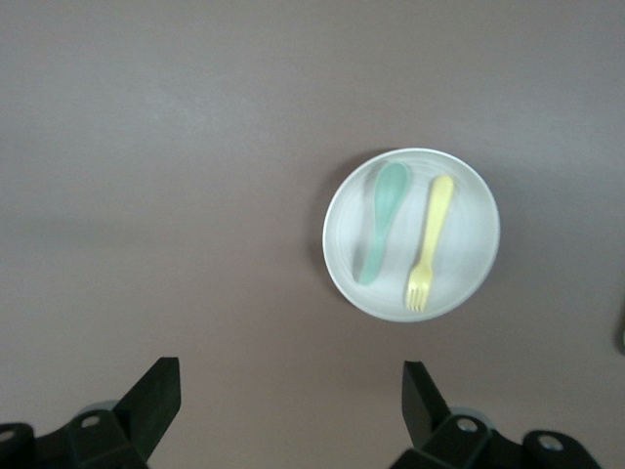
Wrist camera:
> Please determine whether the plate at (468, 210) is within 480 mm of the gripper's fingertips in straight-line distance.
yes
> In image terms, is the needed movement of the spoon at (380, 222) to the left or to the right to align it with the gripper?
left
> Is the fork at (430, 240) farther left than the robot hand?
no
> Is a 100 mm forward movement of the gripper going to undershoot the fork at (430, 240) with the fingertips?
yes
